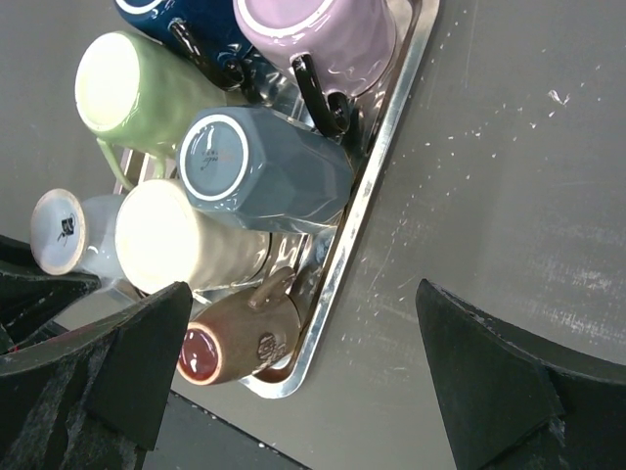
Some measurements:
1. Measure the sideways offset of the brown mug at [248, 330] from the jaws. Round it.
left by 4 cm
2. Approach-axis distance from fingertips to the brown mug at [248, 330], please. Round it.
approximately 4 cm
3. What's nearer the fingertips, the green mug at [140, 93] or the tray at [318, 257]?
the tray
